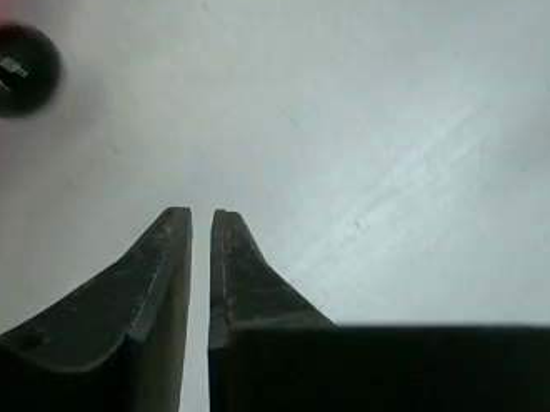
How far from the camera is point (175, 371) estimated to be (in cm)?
12.2

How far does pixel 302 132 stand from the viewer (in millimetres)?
273

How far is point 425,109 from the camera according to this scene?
0.916 ft

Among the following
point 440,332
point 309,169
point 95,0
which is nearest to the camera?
point 440,332

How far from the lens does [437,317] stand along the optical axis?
293mm

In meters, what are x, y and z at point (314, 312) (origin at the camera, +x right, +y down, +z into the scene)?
(0.005, 0.014, 0.091)

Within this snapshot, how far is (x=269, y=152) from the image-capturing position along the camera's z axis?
27.2 cm

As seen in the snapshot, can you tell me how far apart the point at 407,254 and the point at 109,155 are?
5.22 inches

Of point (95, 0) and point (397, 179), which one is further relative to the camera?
point (397, 179)

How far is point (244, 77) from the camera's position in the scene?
0.874 ft

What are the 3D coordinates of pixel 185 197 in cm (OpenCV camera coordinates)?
(-3.7, -0.4, 27.0)

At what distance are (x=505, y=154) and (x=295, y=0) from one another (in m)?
0.11

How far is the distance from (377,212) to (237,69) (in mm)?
84

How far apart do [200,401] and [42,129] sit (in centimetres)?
13.2

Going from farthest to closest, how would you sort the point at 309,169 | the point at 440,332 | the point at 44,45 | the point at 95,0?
the point at 309,169
the point at 95,0
the point at 44,45
the point at 440,332

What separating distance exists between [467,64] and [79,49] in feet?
0.53

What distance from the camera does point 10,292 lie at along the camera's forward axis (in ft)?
0.87

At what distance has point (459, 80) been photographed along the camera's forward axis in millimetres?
280

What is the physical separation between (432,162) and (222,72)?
97 millimetres

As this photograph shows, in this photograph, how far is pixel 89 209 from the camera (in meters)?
0.27

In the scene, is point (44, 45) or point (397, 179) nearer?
point (44, 45)

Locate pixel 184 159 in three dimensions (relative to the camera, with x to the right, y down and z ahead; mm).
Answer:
(-38, -19, 268)

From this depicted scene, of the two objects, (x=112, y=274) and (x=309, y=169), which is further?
(x=309, y=169)
